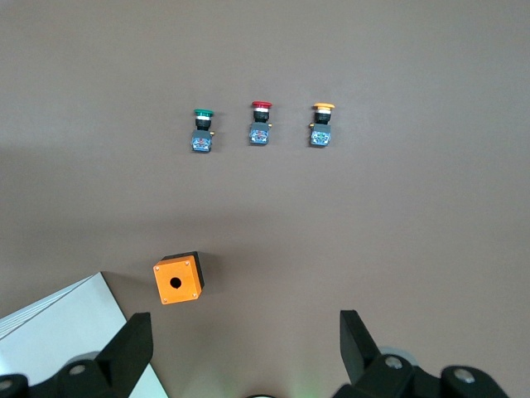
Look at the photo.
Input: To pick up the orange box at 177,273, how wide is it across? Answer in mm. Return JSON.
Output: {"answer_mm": 85}
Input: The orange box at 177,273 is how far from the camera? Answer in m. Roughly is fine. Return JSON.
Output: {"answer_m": 0.60}
